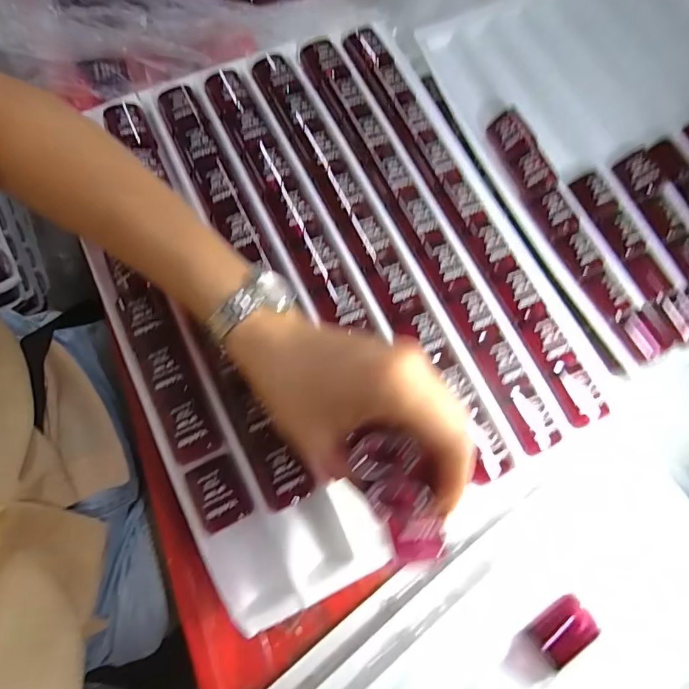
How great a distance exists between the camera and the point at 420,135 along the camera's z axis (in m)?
0.367

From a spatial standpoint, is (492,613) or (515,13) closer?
(492,613)

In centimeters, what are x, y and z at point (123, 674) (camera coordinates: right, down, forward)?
(-28.4, 42.2, 56.8)

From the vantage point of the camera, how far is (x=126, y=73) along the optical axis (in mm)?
438

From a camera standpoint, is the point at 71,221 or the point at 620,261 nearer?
the point at 71,221

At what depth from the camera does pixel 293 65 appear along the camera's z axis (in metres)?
0.377

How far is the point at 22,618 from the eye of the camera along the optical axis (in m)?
0.277

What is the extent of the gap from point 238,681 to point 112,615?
130 mm

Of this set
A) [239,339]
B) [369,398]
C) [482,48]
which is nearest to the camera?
[369,398]

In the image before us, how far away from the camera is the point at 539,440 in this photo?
0.310m

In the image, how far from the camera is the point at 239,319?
22.1 centimetres

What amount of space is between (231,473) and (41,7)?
0.447 metres

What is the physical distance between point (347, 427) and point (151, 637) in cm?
32.8

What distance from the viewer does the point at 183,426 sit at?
0.281m

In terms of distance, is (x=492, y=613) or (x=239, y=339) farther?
(x=492, y=613)

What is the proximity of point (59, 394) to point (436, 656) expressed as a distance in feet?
1.082

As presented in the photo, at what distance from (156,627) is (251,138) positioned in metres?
0.413

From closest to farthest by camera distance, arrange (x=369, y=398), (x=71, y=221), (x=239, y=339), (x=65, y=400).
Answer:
(x=369, y=398)
(x=239, y=339)
(x=71, y=221)
(x=65, y=400)

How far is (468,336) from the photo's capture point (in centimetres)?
32.3

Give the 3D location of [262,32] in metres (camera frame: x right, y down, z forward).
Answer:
(-0.084, -0.316, 0.451)

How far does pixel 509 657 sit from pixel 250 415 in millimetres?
225

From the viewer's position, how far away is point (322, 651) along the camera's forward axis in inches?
13.06

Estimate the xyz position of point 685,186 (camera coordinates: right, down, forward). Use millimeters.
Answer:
(308, -144, 434)
